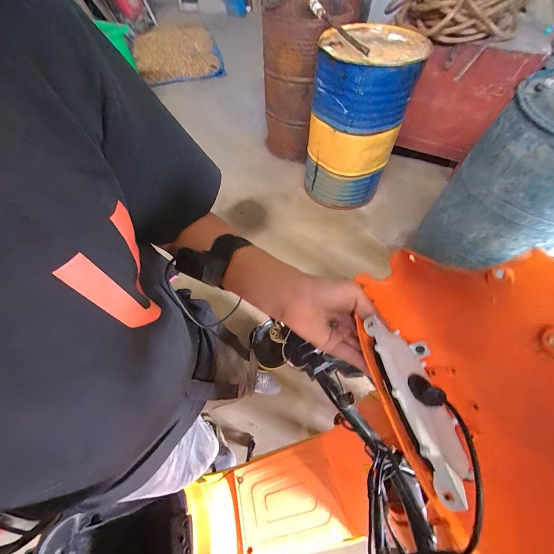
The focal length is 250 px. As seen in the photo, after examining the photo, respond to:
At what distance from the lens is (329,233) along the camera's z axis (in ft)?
6.212

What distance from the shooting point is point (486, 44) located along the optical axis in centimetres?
134.2

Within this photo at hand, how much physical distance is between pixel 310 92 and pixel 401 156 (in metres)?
1.003

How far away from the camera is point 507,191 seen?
39.37 inches

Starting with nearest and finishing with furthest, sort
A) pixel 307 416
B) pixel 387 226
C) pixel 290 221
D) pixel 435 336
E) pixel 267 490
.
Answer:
pixel 435 336
pixel 267 490
pixel 307 416
pixel 387 226
pixel 290 221

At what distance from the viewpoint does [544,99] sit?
0.845 meters

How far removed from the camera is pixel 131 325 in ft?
0.864

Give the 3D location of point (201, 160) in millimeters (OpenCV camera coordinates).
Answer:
(-101, -155, 333)

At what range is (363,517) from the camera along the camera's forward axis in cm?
78.0

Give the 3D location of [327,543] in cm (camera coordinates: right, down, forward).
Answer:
(15.8, 83.1, 77.6)

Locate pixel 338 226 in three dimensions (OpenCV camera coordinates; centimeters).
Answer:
(45.8, -37.6, 185.8)

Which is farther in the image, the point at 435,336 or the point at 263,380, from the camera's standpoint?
the point at 263,380

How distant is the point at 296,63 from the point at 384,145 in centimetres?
71.6

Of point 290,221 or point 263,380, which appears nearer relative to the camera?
point 263,380

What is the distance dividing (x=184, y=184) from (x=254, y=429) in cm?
116.8

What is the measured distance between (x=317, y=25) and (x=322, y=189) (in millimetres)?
859

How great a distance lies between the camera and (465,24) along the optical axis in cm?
128.1

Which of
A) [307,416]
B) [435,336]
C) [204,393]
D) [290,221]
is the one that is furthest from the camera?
[290,221]

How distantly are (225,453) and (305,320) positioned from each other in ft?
3.592

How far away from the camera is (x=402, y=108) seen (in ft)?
4.160

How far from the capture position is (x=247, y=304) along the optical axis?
4.814 ft

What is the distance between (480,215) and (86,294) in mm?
1488
